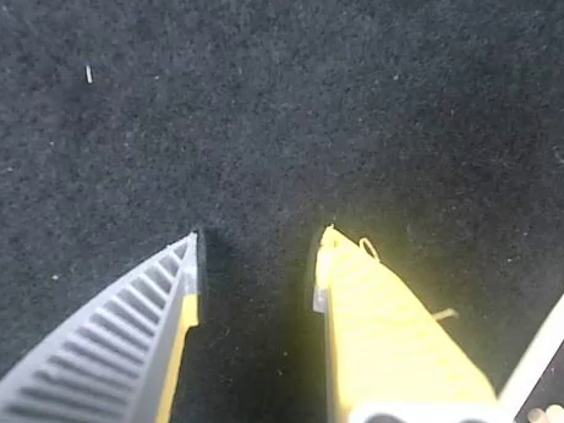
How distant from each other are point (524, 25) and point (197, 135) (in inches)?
3.15

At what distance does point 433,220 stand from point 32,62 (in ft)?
0.320

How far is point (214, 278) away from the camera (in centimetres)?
13.1

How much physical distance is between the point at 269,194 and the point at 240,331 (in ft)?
0.110

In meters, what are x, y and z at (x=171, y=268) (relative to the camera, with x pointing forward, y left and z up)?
(0.110, 0.022, -0.011)

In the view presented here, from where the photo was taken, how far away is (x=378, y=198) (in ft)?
0.435

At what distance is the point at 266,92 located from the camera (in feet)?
0.404

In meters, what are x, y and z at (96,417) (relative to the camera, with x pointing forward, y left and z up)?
(0.075, 0.025, -0.027)

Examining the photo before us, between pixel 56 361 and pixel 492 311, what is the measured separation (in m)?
0.105

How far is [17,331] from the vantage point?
0.126m

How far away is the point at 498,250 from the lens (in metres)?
0.140

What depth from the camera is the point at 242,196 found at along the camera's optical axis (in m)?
0.127

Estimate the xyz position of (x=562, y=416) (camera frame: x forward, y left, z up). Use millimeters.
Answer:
(152, -73, -53)

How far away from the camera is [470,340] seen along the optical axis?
14.4 centimetres

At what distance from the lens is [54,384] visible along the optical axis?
80 millimetres

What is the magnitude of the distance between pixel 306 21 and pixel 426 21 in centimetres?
2.8

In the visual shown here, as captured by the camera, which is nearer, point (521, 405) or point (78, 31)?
point (78, 31)

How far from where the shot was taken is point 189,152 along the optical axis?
0.405 feet
